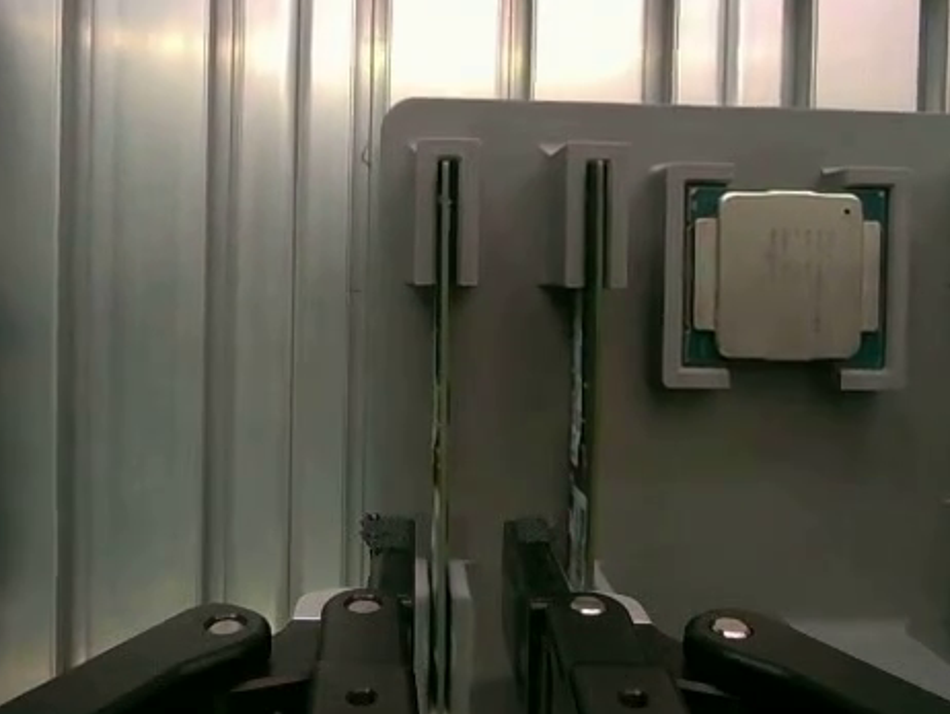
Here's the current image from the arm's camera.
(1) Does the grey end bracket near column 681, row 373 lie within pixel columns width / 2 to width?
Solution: yes
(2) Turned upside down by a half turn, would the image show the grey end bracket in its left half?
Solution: yes
